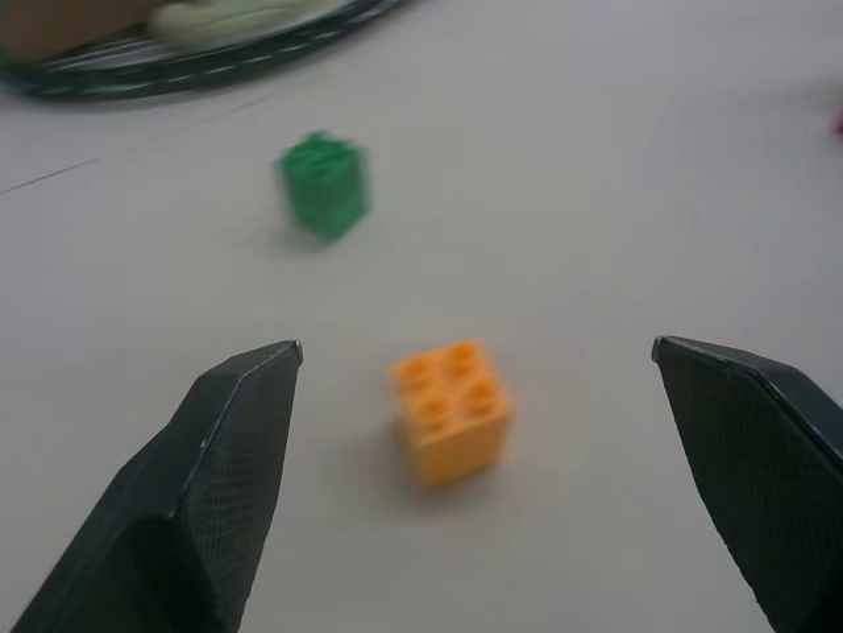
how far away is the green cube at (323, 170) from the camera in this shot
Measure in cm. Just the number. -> 22.7
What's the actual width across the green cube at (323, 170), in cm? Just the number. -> 3.6
